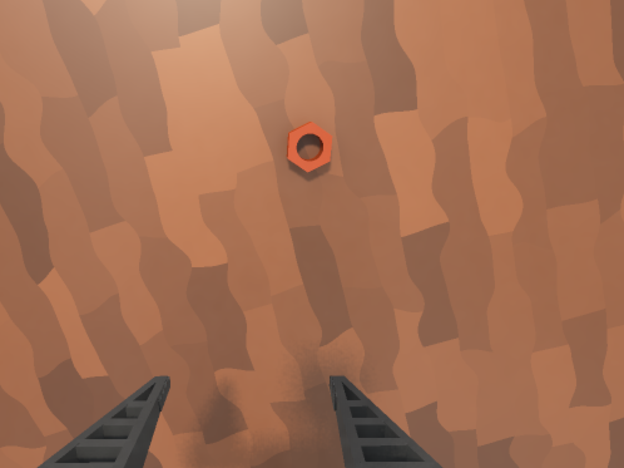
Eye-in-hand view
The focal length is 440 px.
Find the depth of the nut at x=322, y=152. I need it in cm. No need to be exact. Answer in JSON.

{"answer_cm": 27}

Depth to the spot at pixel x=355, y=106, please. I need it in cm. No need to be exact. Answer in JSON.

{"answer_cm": 28}

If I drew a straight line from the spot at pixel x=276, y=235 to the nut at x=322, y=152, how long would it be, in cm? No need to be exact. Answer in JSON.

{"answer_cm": 6}

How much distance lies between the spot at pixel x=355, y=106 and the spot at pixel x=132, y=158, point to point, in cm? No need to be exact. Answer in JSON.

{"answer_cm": 14}

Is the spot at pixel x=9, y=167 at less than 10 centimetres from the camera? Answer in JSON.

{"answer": false}

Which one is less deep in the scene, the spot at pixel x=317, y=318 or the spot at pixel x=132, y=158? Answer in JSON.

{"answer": "spot at pixel x=132, y=158"}

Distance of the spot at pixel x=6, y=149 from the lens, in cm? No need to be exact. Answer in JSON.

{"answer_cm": 26}

